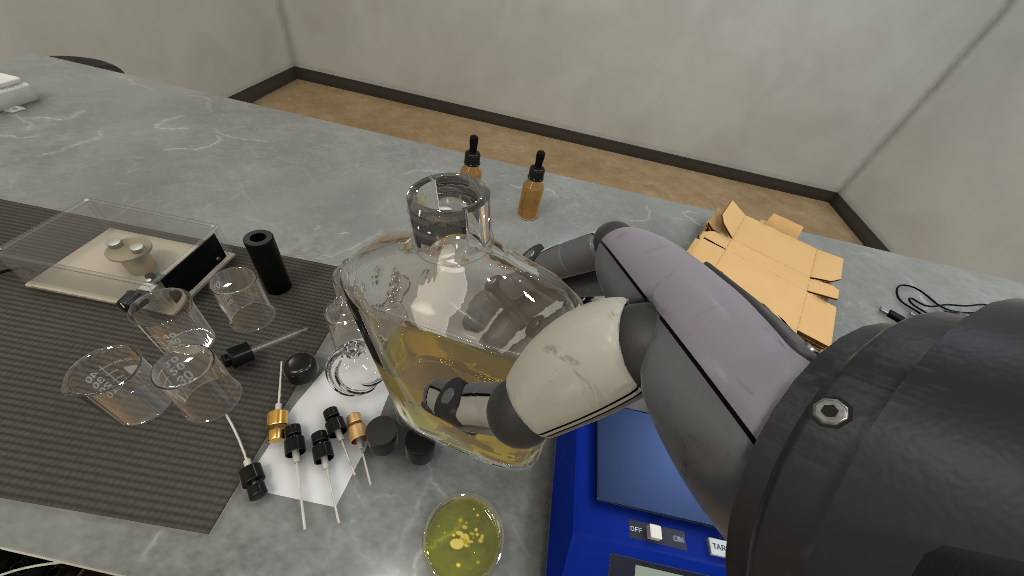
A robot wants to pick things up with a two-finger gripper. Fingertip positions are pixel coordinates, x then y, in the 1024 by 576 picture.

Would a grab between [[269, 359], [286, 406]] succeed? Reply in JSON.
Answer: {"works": false, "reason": "slips"}

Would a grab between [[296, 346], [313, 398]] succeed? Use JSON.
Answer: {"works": true}

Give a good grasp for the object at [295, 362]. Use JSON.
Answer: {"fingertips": [[273, 385], [329, 360]]}

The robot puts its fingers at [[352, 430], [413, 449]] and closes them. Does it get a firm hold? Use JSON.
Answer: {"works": false, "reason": "blocked"}

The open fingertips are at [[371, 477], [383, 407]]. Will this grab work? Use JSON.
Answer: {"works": true}

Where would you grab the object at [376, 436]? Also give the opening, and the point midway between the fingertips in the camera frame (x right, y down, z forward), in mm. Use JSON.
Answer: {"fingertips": [[382, 409], [383, 474]], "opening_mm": 57, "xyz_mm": [-114, 135, 327]}

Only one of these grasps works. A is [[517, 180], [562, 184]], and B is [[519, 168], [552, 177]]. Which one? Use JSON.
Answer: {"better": "B", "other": "misses"}

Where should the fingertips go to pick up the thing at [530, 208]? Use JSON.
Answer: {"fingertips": [[520, 167], [552, 176]]}

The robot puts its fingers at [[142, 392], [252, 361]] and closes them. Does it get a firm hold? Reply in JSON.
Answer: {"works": false, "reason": "blocked"}

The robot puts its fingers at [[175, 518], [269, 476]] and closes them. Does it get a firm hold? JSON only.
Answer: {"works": false, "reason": "off_balance"}

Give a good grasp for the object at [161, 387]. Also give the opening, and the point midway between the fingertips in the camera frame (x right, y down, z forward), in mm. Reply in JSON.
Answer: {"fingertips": [[154, 413], [243, 381]], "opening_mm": 60, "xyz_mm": [-258, 90, 305]}

